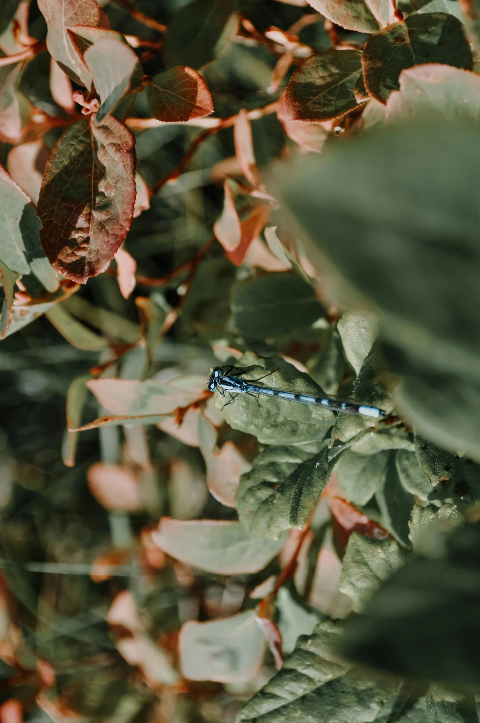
In the real world, how wide is the reddish brown leaf located at [87, 197]? Report lengths in centimeters.

1.8

